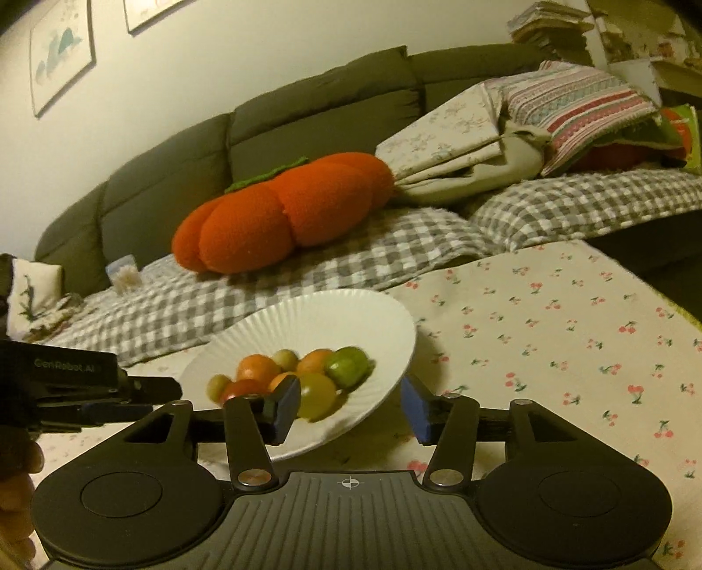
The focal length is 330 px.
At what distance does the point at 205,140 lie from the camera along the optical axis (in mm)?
871

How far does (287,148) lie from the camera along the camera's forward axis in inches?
32.41

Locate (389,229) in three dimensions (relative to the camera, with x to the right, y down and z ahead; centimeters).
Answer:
(5.1, -10.0, 43.5)

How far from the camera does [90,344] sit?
427mm

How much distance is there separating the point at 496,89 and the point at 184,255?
0.638 meters

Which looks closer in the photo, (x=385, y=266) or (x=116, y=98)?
(x=385, y=266)

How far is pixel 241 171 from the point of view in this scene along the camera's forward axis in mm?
867

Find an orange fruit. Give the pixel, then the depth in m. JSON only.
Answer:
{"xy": [256, 367], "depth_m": 0.246}

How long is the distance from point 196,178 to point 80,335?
597 millimetres

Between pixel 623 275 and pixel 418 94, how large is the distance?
0.756 meters

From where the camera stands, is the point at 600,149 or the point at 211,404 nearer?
the point at 211,404

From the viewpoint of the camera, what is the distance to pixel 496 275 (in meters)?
0.314

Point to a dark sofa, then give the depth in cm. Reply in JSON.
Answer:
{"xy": [175, 167], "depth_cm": 86.8}

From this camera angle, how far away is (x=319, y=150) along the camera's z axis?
803 millimetres

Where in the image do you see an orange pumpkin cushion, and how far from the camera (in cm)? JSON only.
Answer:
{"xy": [277, 212], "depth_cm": 37.5}

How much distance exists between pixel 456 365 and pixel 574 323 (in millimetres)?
108

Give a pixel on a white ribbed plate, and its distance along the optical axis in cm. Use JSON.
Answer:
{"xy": [307, 315], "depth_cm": 32.7}

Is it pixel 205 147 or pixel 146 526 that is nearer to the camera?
pixel 146 526

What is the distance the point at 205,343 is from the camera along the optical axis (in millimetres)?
390

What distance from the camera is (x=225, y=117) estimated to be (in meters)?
0.915

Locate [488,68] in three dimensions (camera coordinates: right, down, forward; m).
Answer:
(0.403, -0.696, 0.723)
